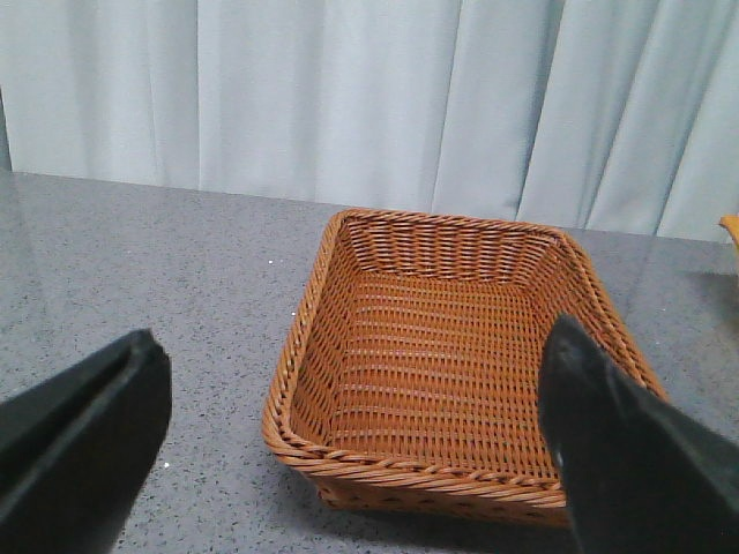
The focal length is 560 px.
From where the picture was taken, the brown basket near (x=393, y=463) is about 288 mm away.
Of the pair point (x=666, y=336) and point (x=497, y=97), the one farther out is point (x=497, y=97).
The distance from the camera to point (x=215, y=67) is 686 mm.
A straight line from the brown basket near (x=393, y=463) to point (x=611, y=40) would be 563 mm long.
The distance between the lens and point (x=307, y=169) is 749 mm.
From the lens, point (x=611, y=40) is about 647 mm away.
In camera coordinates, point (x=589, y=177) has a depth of 726 mm.
